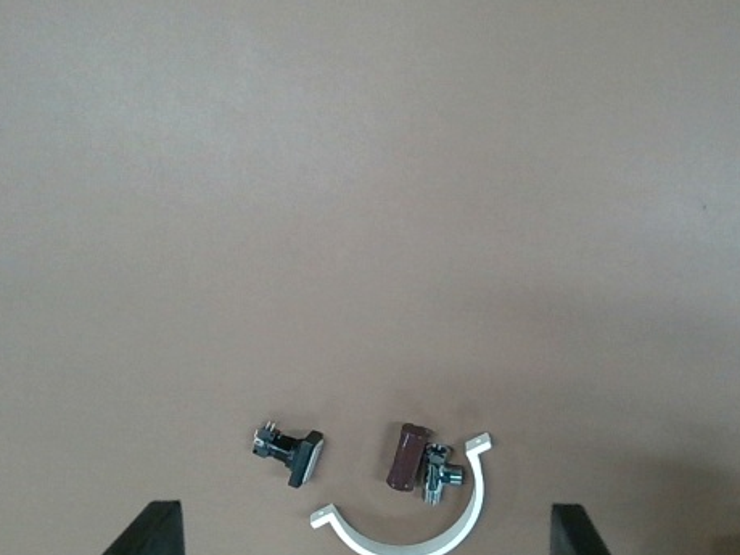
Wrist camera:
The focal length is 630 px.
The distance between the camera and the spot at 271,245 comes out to 60.7 centimeters.
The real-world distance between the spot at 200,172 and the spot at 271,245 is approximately 9.4 centimeters.
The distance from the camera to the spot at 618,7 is 56.3 centimeters.
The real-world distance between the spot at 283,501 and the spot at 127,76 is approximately 43.9 centimeters.
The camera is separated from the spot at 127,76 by 59.3 centimeters.
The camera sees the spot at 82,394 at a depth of 63.5 centimeters.
